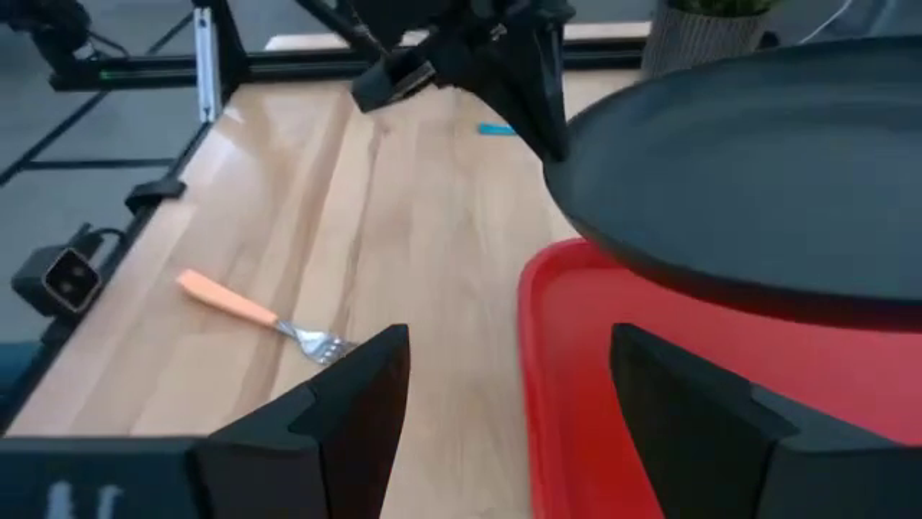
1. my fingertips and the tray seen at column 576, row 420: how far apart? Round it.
Around 23 cm, I'd say.
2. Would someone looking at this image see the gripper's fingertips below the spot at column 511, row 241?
Yes.
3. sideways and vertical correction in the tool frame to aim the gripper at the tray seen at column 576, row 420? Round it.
You'd move 7 cm right and 15 cm down.
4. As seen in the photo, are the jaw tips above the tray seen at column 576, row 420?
Yes.
